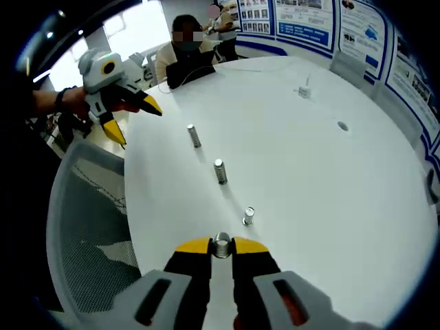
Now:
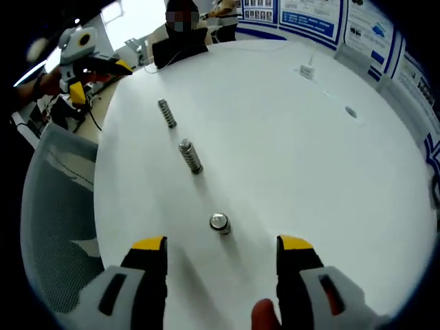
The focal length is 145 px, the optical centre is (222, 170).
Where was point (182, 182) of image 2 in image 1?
[211, 191]
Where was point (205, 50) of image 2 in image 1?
[213, 71]
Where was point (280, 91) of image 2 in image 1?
[282, 114]
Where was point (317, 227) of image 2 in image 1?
[314, 220]
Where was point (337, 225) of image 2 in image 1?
[330, 218]
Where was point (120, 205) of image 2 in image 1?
[156, 211]
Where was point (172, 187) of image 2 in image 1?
[204, 195]
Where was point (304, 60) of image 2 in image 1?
[301, 80]
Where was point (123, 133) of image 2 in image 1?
[149, 150]
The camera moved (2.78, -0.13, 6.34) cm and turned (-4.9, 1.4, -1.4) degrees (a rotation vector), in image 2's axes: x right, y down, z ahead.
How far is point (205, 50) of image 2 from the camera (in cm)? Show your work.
Match in image 1: (213, 71)
Lens distortion: too large to triangulate
Depth: about 46.0 cm
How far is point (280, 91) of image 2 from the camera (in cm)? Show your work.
Match in image 1: (282, 114)
Lens distortion: too large to triangulate
Depth: about 26.7 cm
